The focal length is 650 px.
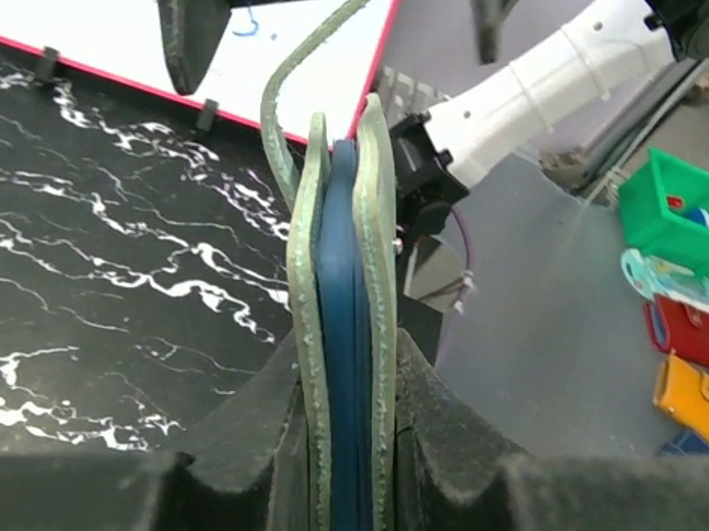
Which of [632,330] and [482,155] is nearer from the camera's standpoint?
[482,155]

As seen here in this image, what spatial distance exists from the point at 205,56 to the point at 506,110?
14.22 inches

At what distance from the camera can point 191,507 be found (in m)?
0.043

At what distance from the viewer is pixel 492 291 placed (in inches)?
27.80

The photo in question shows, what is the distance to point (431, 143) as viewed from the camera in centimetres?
54.4

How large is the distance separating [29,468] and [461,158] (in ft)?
1.707

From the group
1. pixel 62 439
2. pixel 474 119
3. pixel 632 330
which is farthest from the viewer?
pixel 632 330

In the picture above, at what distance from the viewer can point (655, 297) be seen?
80.3 centimetres

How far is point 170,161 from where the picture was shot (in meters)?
0.626

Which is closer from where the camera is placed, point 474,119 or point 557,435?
point 474,119

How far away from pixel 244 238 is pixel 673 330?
1.705 feet

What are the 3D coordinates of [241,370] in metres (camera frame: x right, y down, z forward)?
(-0.092, 0.086, 0.535)

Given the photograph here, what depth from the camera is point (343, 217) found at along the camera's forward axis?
0.103 metres

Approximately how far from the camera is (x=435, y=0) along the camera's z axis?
0.759 m

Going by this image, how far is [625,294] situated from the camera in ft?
2.607

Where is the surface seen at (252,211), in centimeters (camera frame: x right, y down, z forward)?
(-9.9, -5.3, 63.2)

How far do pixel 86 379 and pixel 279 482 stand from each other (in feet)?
1.515

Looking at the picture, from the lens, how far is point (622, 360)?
72.8 cm

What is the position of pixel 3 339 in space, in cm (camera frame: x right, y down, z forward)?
(-25.4, 5.3, 47.3)

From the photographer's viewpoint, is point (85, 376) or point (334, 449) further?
point (85, 376)

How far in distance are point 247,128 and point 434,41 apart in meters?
0.276

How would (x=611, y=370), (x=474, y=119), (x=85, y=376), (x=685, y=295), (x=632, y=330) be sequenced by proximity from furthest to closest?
(x=685, y=295) > (x=632, y=330) > (x=611, y=370) > (x=474, y=119) > (x=85, y=376)

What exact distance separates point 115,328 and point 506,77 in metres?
0.370
